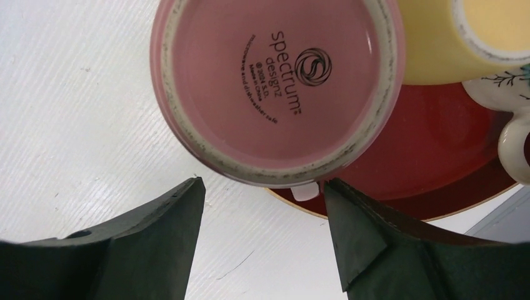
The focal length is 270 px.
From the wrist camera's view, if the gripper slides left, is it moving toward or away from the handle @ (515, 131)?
away from
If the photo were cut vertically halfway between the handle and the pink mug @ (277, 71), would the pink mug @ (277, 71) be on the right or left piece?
left
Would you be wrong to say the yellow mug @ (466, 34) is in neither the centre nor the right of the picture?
yes
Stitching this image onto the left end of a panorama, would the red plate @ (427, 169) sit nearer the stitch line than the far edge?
yes
